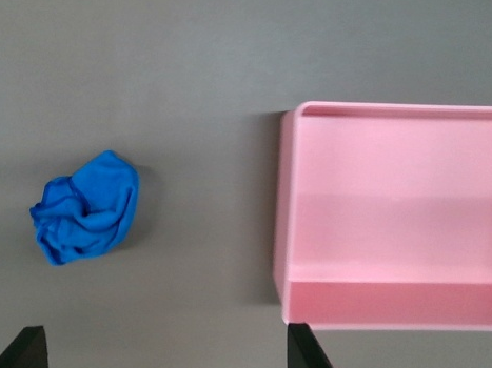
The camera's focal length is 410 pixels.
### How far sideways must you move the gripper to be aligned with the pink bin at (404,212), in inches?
Looks like 11.0 inches to the right.

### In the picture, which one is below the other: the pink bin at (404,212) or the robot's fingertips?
The robot's fingertips appear below the pink bin at (404,212) in the picture.

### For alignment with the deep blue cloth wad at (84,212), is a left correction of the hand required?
Yep

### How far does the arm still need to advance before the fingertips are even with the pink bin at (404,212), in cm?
Close to 34.5 centimeters.

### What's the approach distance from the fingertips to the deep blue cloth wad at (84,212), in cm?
Roughly 32.0 centimeters ahead of the tips.

